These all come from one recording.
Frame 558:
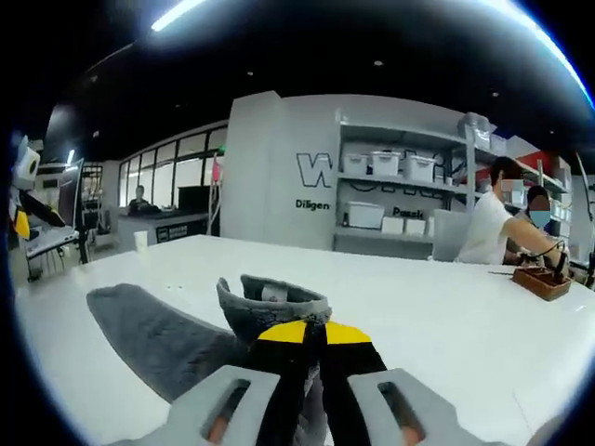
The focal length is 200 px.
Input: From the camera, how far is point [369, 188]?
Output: Looks like 2.39 m.
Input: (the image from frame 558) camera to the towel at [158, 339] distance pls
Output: Approximately 0.21 m.
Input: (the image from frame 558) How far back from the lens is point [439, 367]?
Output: Somewhere near 0.20 m.
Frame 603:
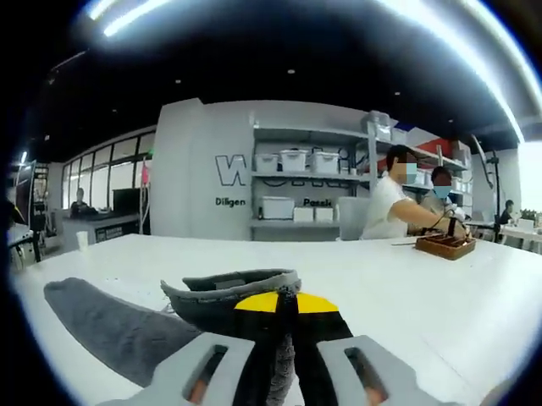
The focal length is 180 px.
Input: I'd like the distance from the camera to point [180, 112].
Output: About 2.25 m from the camera.
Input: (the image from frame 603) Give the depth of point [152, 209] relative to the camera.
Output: About 2.27 m from the camera.
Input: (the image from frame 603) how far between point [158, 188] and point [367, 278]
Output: It comes to 2.87 m.
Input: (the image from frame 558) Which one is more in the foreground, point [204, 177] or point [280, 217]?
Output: Point [280, 217] is in front.
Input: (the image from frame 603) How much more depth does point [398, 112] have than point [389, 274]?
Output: 2.06 m farther.
